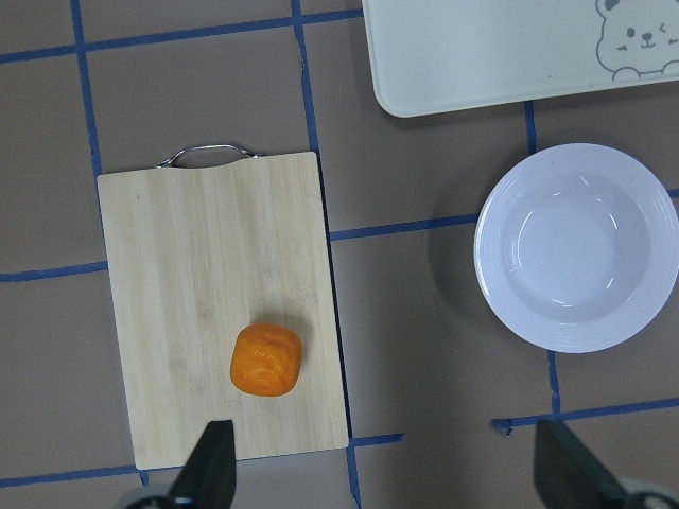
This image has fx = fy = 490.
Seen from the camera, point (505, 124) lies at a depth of 54 cm.
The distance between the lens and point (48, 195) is 55 cm.
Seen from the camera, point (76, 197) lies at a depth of 55 cm.
